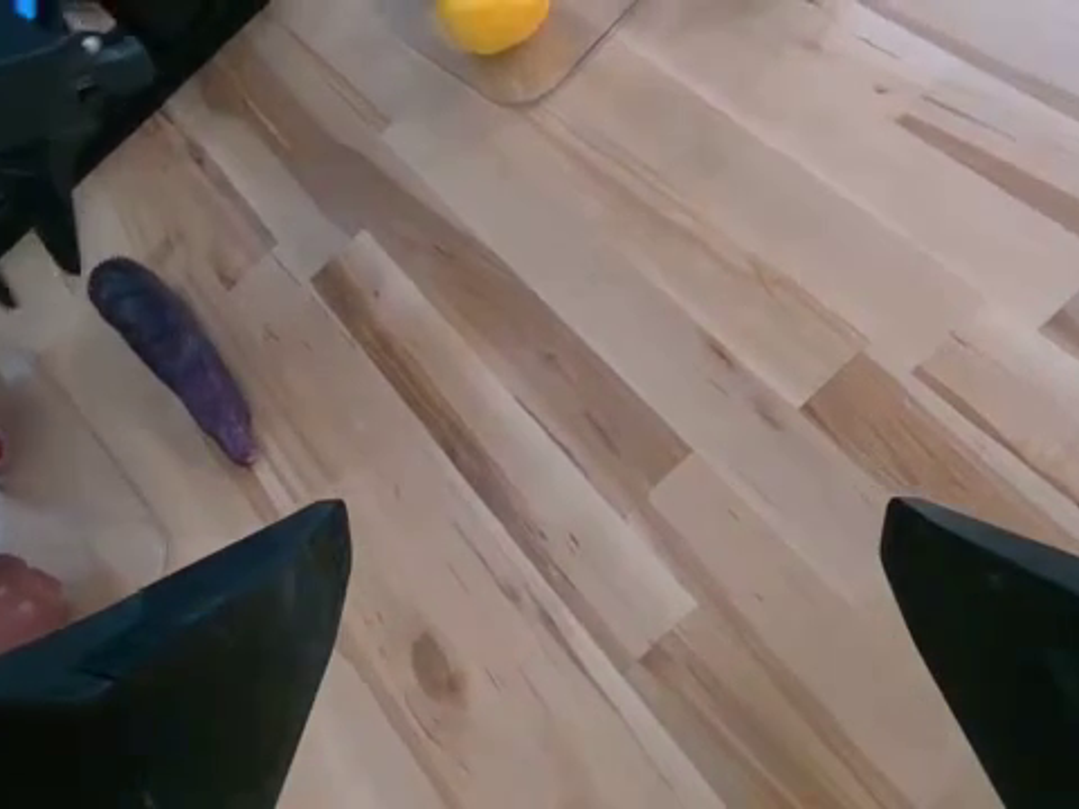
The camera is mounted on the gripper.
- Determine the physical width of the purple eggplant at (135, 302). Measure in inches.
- Roughly 1.3 in.
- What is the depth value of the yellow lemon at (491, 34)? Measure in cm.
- About 39.2 cm from the camera.
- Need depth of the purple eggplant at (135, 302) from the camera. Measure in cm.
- About 41.4 cm.
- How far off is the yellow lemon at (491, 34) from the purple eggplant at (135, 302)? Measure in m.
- 0.250 m or so.
